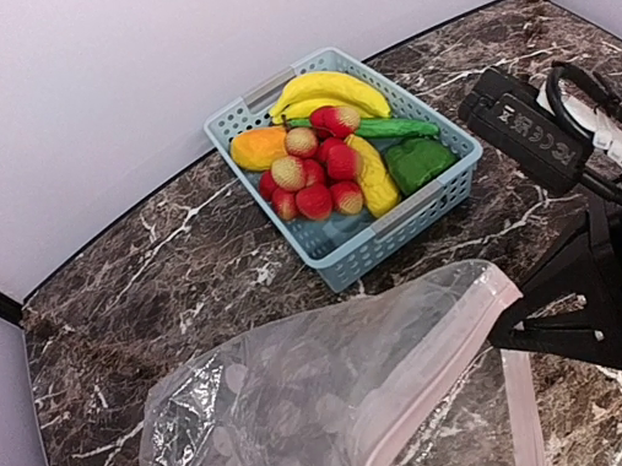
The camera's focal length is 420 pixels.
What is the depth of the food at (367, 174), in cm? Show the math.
True size ≈ 3.4 cm
Endpoints: (357, 179), (385, 166)
Size in pixels = √((385 − 357)² + (179 − 166)²) = 31 px
Depth = focal length × true size / size in pixels = 420 × 3.4 / 31 = 46.1 cm
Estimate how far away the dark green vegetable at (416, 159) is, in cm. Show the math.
True size ≈ 6.1 cm
Endpoints: (392, 176), (440, 144)
Size in pixels = √((440 − 392)² + (176 − 144)²) = 58 px
Depth = focal length × true size / size in pixels = 420 × 6.1 / 58 = 44.2 cm
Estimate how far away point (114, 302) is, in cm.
50.5
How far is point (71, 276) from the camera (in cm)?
54.8
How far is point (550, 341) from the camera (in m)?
0.189
